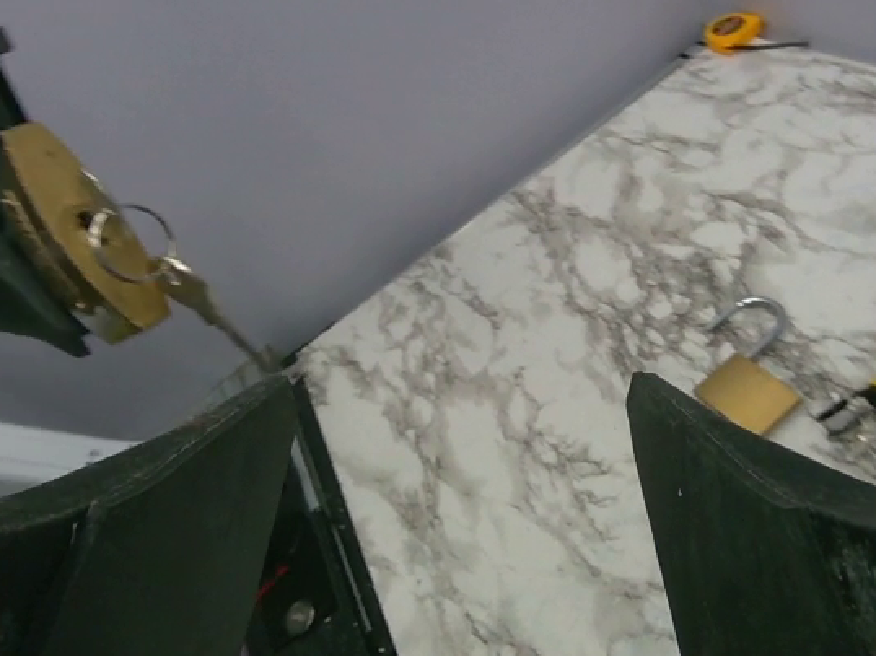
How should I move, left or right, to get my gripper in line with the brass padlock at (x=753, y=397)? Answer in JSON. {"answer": "right"}
